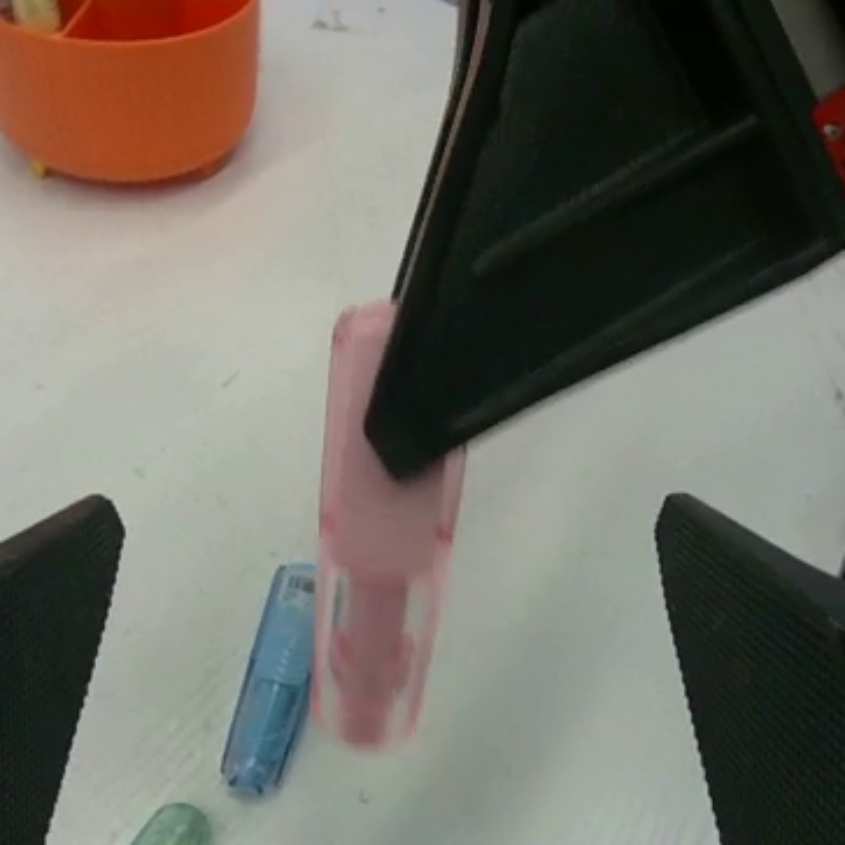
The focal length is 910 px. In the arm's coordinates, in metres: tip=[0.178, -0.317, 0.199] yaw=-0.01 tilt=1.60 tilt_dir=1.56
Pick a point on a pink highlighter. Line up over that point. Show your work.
Pink highlighter: pixel (380, 527)
Where the gripper would land: (371, 609)
Offset right in the image ≈ 0.000 m
Offset up in the image ≈ 0.008 m
Image right, in the arm's axes = (cos(yaw), sin(yaw)) = (cos(-0.01), sin(-0.01)) = (1.000, -0.010)
Image up, in the arm's axes = (-sin(yaw), cos(yaw)) = (0.010, 1.000)
Move = offset right × image right + offset up × image up = 0.000 × (1.000, -0.010) + 0.008 × (0.010, 1.000) = (0.000, 0.008) m
New position = tip + move = (0.178, -0.317) + (0.000, 0.008) = (0.178, -0.309) m
Length of the move = √(0.000² + 0.008²) = 0.008 m
Lined up before moving (within 0.02 m)? 0.008 < 0.02, so yes
